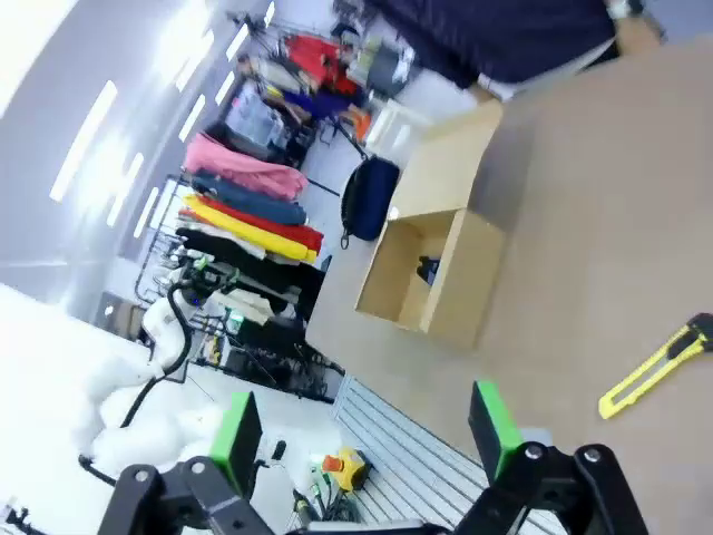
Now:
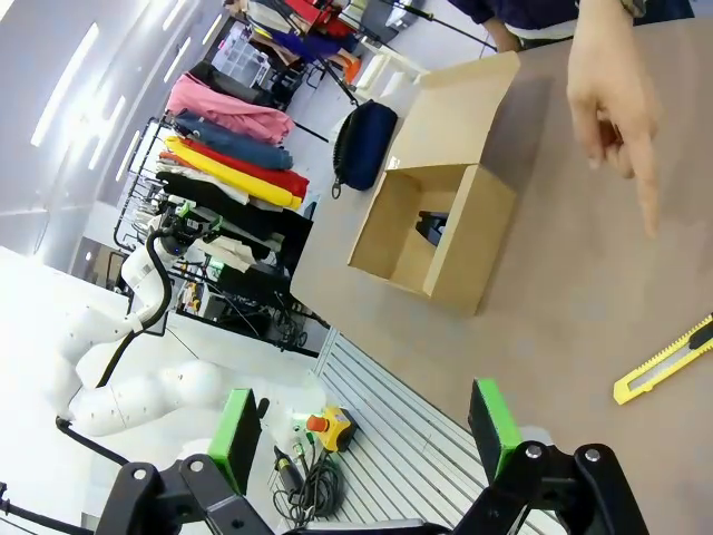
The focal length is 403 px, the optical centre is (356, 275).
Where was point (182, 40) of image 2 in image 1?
[195, 99]
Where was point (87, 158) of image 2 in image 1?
[106, 214]
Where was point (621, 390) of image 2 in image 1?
[605, 405]
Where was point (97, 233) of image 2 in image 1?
[118, 287]
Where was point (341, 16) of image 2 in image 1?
[348, 72]
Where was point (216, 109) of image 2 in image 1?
[232, 168]
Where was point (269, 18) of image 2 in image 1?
[279, 76]
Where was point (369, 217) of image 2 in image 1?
[373, 264]
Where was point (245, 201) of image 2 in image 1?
[262, 255]
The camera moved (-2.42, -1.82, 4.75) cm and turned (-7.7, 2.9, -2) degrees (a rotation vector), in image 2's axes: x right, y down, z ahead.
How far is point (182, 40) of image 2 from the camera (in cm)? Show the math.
Same point in image 1: (195, 99)
Lens distortion: too large to triangulate
Depth by eye ≈ 538.6 cm
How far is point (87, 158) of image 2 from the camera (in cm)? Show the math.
Same point in image 1: (106, 214)
Lens distortion: too large to triangulate
Depth by eye ≈ 412.8 cm
